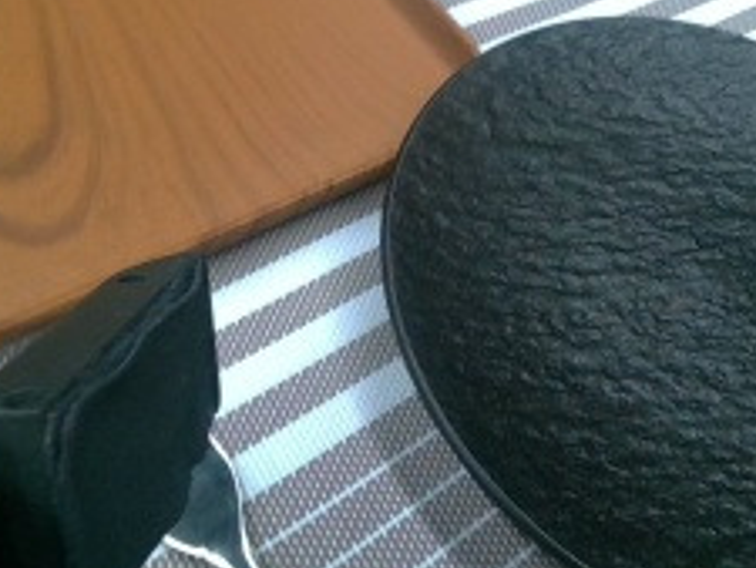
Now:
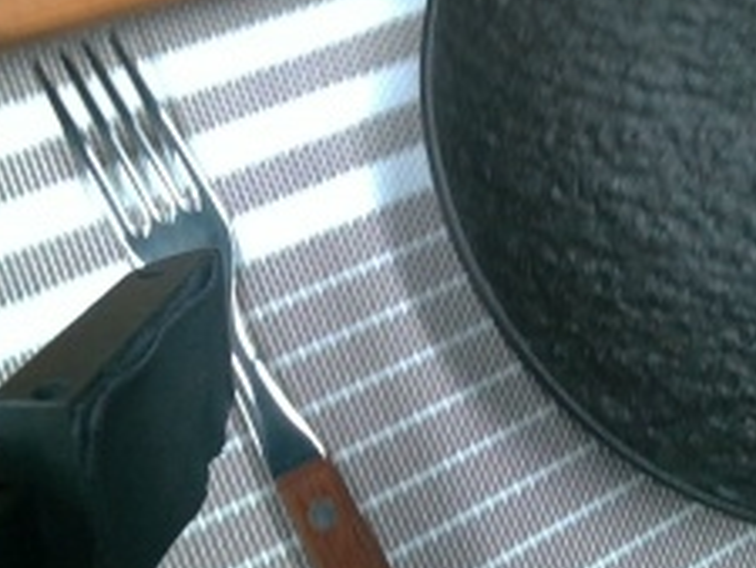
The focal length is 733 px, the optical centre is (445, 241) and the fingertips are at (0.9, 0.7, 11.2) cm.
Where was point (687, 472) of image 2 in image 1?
out of view
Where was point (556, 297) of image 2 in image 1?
[547, 470]
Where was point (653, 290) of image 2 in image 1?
[635, 448]
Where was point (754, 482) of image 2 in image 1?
out of view
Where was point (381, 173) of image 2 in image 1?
[365, 390]
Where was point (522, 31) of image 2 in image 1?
[466, 246]
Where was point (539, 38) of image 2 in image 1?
[481, 249]
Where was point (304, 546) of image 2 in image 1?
out of view
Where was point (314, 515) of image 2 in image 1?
out of view
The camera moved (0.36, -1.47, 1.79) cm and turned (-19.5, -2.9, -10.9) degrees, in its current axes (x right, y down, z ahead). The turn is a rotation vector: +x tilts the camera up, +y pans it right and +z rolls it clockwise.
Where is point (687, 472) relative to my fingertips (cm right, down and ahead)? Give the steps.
In image 1: out of view, so can't triangulate
Estimated depth ~ 16.2 cm
Right of the camera = (x - centre x) * depth / focal length = (687 - 445) * 16.2 / 733 = 5.3 cm
Down from the camera = (y - centre y) * depth / focal length = (472 - 241) * 16.2 / 733 = 5.1 cm
Offset = (right, down, depth) - fingertips = (5.3, 5.1, 16.2) - (0.9, 0.7, 11.2) = (4.4, 4.4, 5.0) cm
Would closing now pinch that exact spot? no
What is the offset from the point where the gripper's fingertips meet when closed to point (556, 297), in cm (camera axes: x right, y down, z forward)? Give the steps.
In image 1: (547, 470)
Lens distortion: small
Corrected for the turn = (547, 470) rotated by (19.5, 2.9, 10.9) degrees = (559, 233)
Disparity in y = 233 - 297 = -64 px
Pixels from centre = 233 - 241 = -8 px
Depth = (focal length * move down - pixels from centre * move ahead) / disparity = (733 * (-1.47) - (-8) * 1.79) / (-64) = (-1077.51 - (-14.32)) / (-64) = -1063.19 / (-64) = 16.6 cm
Right of the camera = (x - centre x) * depth / focal length = (556 - 445) * 16.6 / 733 = 2.5 cm
Down from the camera = (y - centre y) * depth / focal length = (297 - 241) * 16.6 / 733 = 1.3 cm
Offset = (right, down, depth) - fingertips = (2.5, 1.3, 16.6) - (0.9, 0.7, 11.2) = (1.6, 0.6, 5.4) cm
Would closing now pinch that exact spot? no
